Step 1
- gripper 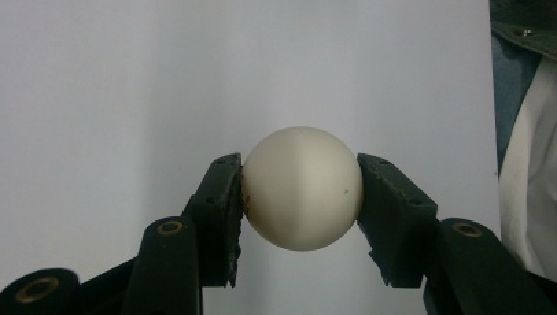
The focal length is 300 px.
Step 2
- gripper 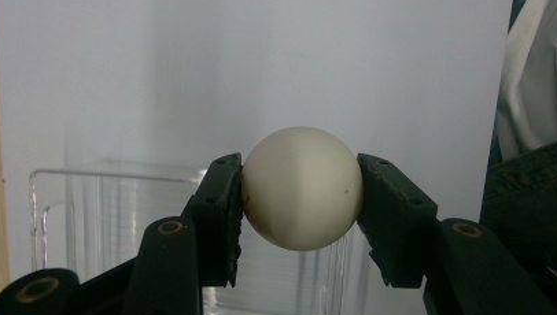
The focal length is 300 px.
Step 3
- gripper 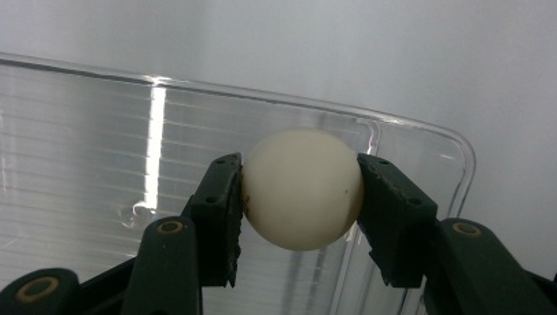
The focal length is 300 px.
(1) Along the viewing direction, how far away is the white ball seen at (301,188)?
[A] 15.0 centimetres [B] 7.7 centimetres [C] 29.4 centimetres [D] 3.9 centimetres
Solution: [B] 7.7 centimetres
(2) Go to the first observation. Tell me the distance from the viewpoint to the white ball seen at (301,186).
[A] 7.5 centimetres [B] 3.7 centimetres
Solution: [A] 7.5 centimetres
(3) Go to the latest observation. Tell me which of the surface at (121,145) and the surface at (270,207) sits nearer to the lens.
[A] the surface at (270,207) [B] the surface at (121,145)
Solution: [A] the surface at (270,207)
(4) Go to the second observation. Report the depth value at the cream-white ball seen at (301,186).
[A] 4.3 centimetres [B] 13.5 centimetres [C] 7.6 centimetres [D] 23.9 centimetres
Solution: [C] 7.6 centimetres
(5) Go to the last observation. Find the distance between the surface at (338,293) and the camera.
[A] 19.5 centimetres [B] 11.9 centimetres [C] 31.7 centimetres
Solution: [A] 19.5 centimetres
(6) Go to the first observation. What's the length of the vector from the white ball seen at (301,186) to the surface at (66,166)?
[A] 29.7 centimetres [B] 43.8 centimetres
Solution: [A] 29.7 centimetres
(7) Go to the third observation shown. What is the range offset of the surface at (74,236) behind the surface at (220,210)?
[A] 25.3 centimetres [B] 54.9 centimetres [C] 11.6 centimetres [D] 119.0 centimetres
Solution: [C] 11.6 centimetres
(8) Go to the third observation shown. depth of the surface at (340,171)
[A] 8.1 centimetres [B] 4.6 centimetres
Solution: [A] 8.1 centimetres
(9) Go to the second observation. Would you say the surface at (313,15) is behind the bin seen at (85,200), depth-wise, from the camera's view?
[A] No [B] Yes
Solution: [A] No
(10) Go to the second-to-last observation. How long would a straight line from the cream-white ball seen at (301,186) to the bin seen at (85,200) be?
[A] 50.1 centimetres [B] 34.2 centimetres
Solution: [B] 34.2 centimetres
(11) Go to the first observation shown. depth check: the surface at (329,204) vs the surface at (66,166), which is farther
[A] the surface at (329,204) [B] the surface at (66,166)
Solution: [B] the surface at (66,166)
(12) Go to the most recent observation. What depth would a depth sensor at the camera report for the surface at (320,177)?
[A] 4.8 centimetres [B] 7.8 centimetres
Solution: [B] 7.8 centimetres
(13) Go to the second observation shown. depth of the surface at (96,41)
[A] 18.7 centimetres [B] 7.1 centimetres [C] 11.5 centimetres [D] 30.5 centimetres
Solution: [D] 30.5 centimetres
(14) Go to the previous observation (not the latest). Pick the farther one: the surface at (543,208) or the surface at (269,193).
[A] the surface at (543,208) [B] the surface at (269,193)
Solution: [A] the surface at (543,208)
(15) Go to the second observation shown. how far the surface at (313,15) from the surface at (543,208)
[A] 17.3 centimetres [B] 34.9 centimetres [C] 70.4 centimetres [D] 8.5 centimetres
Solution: [B] 34.9 centimetres
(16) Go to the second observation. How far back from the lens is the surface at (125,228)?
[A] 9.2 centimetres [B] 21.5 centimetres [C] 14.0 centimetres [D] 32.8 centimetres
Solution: [D] 32.8 centimetres
